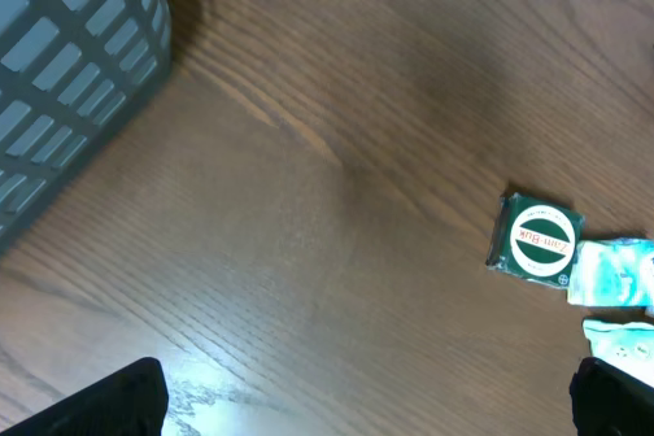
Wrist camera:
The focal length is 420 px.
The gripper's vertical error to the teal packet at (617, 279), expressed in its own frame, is 11 cm down.
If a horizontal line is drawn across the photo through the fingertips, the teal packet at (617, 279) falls above it.
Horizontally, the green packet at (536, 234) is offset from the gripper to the right.
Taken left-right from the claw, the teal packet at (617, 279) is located 20 cm to the right.
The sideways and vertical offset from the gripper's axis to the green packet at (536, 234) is 13 cm to the right and 7 cm down.
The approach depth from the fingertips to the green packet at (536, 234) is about 23 cm.
